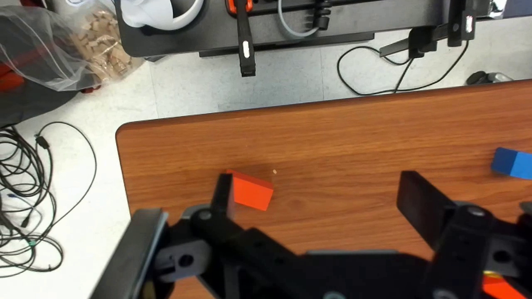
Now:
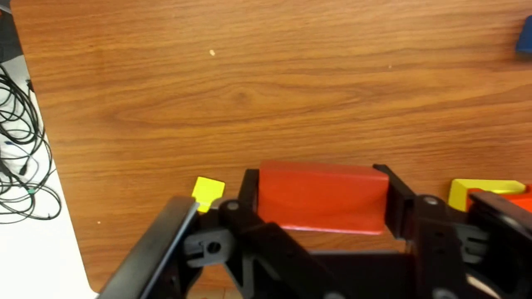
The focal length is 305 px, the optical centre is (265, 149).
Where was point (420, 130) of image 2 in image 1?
hidden
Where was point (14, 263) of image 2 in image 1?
out of view
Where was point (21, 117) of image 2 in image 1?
[27, 170]
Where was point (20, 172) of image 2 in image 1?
[21, 225]
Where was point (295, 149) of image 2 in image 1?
[336, 240]
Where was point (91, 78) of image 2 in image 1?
[176, 191]
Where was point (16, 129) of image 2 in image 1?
[21, 183]
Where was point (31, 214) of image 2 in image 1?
[31, 266]
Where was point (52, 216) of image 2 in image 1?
[53, 267]
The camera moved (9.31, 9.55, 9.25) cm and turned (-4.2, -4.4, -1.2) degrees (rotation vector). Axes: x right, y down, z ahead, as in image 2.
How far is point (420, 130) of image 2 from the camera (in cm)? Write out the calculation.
Match in image 1: hidden, so can't triangulate
Estimated depth ~ 30.7 cm
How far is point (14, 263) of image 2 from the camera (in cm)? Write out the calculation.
Match in image 1: out of view, so can't triangulate
Estimated depth ~ 132.6 cm
